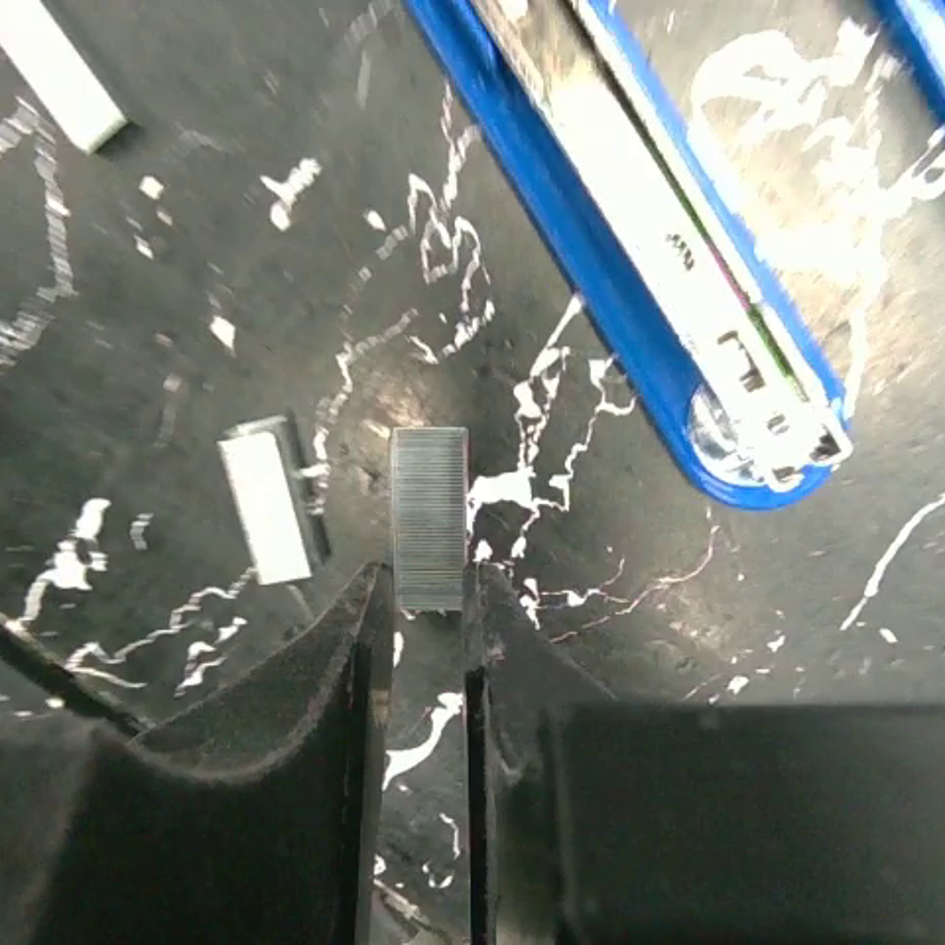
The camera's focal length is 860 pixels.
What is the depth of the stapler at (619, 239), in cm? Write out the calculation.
True size ~ 3.4 cm
Opposite edges: (565, 272), (712, 185)
Apparent size = sqrt((712 - 565)**2 + (272 - 185)**2) = 171 px
Depth = focal length * true size / apparent size = 860 * 3.4 / 171 = 17.1 cm
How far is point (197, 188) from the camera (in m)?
0.186
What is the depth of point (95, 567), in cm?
21.0
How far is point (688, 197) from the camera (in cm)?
15.4
